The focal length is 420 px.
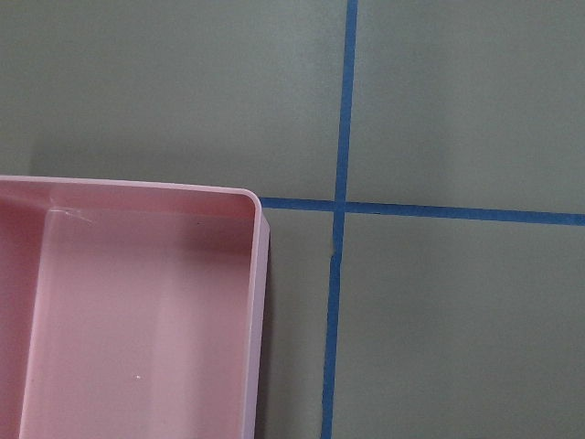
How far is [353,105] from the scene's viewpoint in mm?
406

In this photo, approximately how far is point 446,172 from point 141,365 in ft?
1.10

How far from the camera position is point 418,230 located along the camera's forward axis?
38.9cm

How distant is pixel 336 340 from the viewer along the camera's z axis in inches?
15.14

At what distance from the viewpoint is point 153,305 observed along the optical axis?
0.40 metres

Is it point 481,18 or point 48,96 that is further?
point 48,96

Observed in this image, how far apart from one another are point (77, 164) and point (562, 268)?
18.48 inches

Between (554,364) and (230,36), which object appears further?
(230,36)

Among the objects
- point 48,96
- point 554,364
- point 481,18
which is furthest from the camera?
point 48,96

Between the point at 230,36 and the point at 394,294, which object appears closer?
the point at 394,294

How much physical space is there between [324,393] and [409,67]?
31.5 centimetres

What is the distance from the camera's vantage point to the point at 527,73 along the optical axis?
0.40 metres

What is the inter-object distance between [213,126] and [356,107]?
0.14m

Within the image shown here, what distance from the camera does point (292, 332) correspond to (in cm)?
38.8

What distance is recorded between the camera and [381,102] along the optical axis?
0.40m

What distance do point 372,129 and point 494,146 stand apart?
4.46 inches

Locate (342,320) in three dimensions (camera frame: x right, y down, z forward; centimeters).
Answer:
(4.4, 9.4, 38.6)

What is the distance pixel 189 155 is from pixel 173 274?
117 mm

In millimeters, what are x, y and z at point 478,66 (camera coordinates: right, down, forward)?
(175, -144, 400)

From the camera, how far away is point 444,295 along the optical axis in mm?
381

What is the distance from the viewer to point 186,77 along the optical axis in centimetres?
42.4

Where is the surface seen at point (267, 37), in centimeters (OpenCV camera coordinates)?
(-2.6, -18.0, 42.1)

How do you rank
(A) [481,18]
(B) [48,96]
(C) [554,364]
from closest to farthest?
(C) [554,364], (A) [481,18], (B) [48,96]
